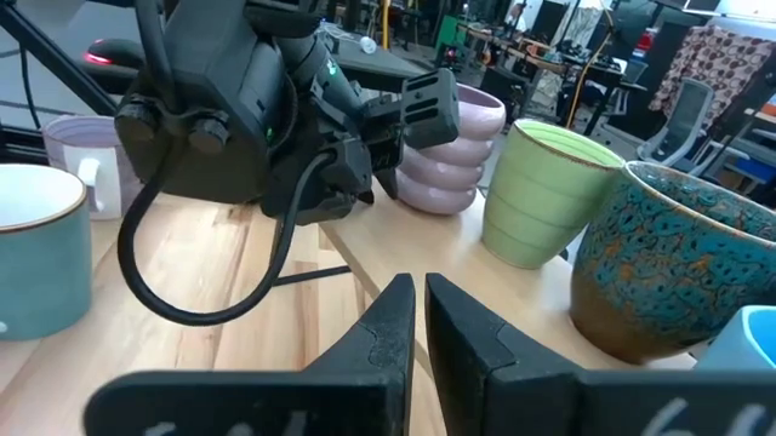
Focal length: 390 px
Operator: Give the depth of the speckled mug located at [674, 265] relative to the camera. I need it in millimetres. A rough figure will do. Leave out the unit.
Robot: 206
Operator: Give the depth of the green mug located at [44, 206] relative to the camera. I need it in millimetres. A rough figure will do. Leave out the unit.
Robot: 290
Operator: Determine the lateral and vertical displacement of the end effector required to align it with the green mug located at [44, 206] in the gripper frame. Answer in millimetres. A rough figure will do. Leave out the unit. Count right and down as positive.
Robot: [-264, 37]
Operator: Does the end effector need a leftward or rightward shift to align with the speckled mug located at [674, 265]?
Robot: right
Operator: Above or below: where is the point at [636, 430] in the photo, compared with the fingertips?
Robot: below
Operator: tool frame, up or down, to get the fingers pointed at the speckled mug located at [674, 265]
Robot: down
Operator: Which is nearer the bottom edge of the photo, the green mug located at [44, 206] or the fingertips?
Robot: the fingertips
